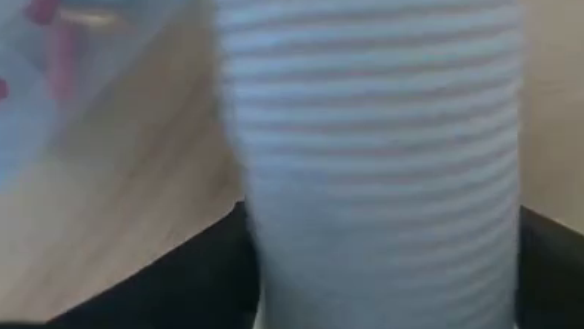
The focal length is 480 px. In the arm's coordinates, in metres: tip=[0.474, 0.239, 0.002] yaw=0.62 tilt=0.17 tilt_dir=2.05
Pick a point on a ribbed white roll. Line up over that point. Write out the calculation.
Ribbed white roll: pixel (365, 138)
Going straight down, the gripper lands at: (373, 234)
Gap right in the picture ~ -0.005 m
Gap up in the picture ~ 0.027 m
Picture right, in the arm's axes = (cos(yaw), sin(yaw)) = (cos(0.62), sin(0.62)) = (0.814, 0.581)
Picture up, in the arm's axes = (-sin(yaw), cos(yaw)) = (-0.581, 0.814)
Move = gap right * picture right + gap up * picture up = -0.005 * (0.814, 0.581) + 0.027 * (-0.581, 0.814) = (-0.020, 0.019) m
Goal = tip + move = (0.474, 0.239) + (-0.020, 0.019) = (0.454, 0.258) m
Distance to move = sqrt((-0.020)**2 + 0.019**2) = 0.028 m
Lined up before the move (within 0.02 m)? 0.028 >= 0.02, so no
